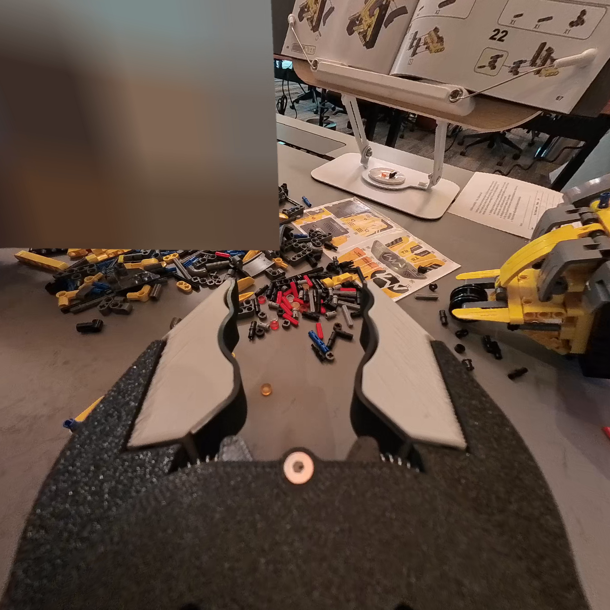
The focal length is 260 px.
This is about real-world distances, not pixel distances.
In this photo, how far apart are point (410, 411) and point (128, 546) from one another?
0.06 metres

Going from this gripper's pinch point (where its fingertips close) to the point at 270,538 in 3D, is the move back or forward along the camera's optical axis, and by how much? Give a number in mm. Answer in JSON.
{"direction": "back", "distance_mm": 110}

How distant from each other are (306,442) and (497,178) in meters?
0.59

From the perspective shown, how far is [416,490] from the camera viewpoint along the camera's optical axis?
4.9cm

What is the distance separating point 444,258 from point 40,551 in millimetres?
356

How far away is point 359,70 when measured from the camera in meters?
0.30

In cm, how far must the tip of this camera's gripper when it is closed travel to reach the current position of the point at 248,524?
12.1

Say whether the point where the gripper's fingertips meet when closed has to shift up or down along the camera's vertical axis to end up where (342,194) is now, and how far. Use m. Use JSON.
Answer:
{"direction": "up", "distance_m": 0.160}

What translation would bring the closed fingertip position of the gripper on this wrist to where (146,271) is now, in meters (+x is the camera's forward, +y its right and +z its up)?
(0.088, -0.149, 0.017)

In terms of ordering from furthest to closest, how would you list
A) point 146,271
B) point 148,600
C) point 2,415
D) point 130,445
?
point 146,271, point 2,415, point 130,445, point 148,600

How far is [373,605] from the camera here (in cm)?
3.7

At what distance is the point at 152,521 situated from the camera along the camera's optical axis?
45 millimetres

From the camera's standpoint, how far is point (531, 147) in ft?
10.46

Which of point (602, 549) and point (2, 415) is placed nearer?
point (602, 549)

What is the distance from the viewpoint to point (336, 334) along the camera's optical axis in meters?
0.22

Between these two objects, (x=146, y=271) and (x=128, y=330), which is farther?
(x=146, y=271)

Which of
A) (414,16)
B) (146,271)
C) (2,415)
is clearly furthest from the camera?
(414,16)

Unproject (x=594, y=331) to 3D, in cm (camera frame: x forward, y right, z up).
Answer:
(18.2, 20.6, -1.9)

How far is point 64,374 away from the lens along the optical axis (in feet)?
0.60

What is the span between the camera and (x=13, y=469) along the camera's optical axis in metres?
0.14

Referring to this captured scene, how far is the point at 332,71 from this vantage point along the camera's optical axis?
0.32m

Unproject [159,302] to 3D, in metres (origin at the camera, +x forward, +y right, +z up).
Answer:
(0.232, -0.132, 0.002)

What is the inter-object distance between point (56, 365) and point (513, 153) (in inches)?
165.93

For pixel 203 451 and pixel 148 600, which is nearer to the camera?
pixel 148 600

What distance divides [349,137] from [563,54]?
44.4cm

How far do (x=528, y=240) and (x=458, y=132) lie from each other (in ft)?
13.23

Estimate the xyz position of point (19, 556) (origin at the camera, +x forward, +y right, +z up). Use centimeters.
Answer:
(10.4, -11.5, -10.2)
